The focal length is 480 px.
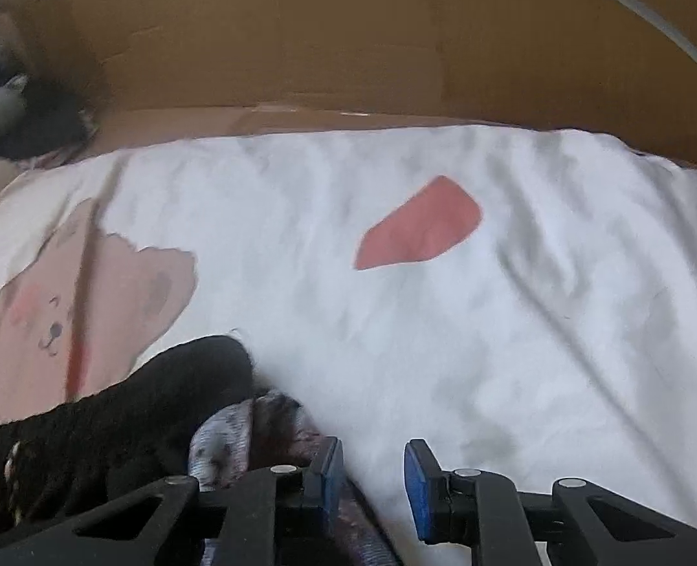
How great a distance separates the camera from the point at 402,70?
0.348 meters

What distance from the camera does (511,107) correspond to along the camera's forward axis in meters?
0.318

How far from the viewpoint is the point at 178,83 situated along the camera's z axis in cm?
50.5

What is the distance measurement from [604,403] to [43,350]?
319 mm

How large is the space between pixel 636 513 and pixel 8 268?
452 mm

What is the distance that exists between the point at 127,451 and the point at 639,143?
34.7 cm

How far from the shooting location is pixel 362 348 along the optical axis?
0.214m

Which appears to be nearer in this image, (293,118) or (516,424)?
(516,424)

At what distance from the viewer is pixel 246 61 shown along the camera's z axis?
427 mm

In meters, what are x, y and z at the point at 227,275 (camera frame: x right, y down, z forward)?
(-0.069, -0.005, 0.268)

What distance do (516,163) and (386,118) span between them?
5.65 inches

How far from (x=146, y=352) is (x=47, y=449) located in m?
0.079

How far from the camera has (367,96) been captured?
15.12 inches

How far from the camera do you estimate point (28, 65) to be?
57.7cm

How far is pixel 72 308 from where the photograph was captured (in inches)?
11.25

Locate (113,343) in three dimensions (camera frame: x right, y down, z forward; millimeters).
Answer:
(-138, 32, 256)

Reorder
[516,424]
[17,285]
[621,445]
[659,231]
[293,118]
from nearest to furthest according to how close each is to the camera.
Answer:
1. [621,445]
2. [516,424]
3. [659,231]
4. [17,285]
5. [293,118]

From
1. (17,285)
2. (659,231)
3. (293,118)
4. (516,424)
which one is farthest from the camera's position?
(293,118)

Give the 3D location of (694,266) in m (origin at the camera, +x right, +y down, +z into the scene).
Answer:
(0.162, -0.012, 0.183)

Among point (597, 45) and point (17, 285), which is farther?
point (17, 285)

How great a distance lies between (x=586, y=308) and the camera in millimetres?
196

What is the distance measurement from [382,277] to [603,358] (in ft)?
0.370

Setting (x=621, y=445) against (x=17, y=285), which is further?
(x=17, y=285)
